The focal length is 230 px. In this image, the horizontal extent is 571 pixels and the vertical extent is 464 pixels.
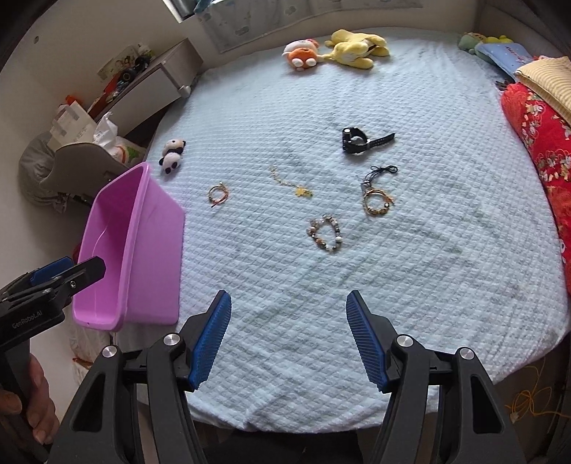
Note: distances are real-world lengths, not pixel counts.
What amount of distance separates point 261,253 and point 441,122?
0.576 meters

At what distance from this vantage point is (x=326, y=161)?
0.491m

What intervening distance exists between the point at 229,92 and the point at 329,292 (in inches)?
33.24

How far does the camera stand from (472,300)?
28.7cm

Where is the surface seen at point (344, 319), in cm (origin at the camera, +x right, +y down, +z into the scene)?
(10.0, 14.7, 35.1)

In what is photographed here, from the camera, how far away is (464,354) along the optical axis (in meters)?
0.060

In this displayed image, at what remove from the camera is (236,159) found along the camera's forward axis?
580 millimetres

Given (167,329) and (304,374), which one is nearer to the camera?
(304,374)

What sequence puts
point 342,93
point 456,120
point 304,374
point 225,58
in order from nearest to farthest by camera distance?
point 304,374 → point 456,120 → point 342,93 → point 225,58

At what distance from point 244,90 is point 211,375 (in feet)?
3.016

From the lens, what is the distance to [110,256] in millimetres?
479

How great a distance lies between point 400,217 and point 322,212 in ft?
0.512

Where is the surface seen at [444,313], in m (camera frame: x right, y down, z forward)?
(0.276, 0.136, 0.299)

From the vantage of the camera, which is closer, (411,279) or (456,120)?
(411,279)

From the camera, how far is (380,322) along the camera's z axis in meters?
0.089

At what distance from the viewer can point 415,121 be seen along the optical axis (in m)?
0.468

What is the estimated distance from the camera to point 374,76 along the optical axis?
0.586 metres

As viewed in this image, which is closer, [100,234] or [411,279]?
[411,279]

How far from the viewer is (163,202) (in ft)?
1.522

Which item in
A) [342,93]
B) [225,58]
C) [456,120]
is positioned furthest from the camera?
[225,58]

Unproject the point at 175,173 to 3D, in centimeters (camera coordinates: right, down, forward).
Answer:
(-35.2, -19.2, 64.8)

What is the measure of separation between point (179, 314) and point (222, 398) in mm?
212

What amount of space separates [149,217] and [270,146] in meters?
0.343
